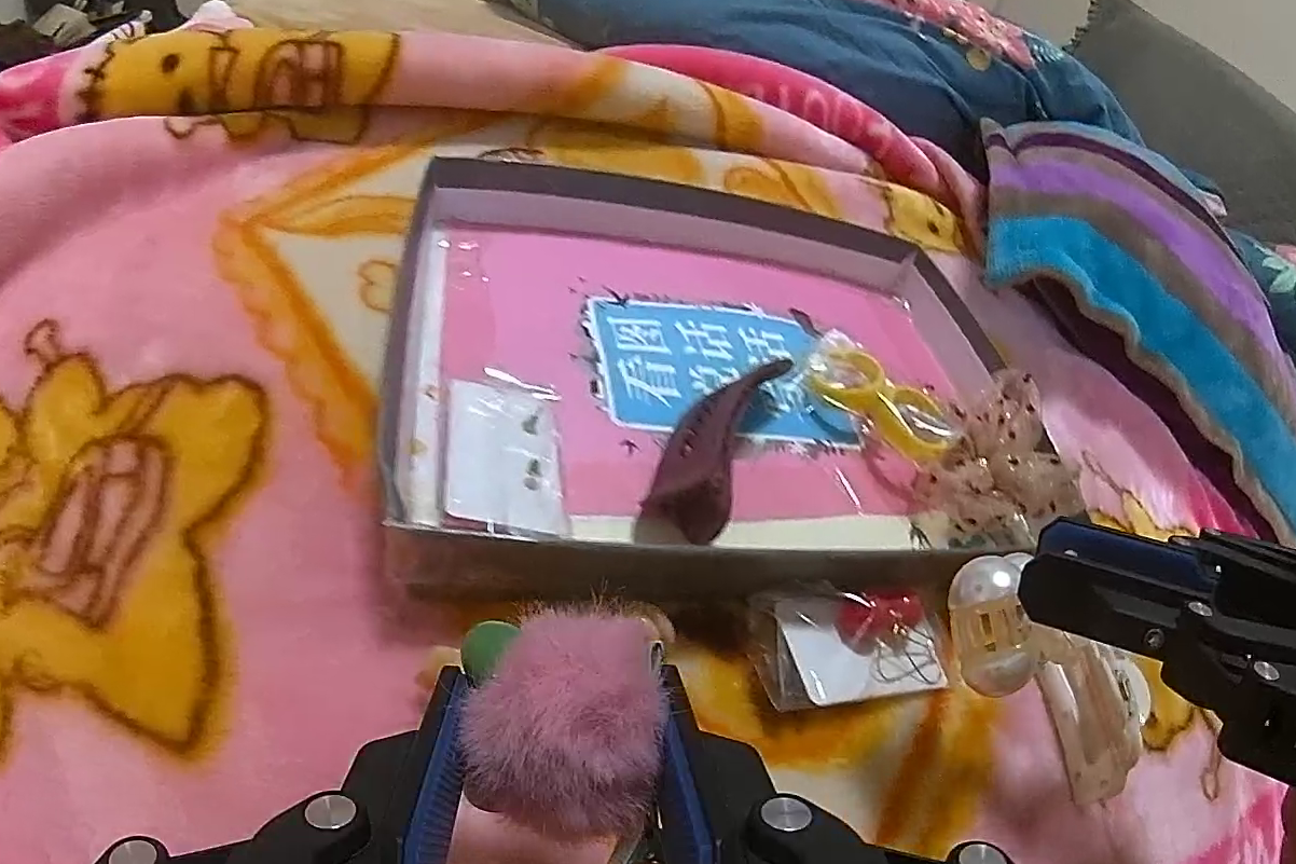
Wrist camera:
the pink pom-pom clip breadth: 3.1cm
closer to camera (the carded red earrings vs the pink pom-pom clip): The pink pom-pom clip
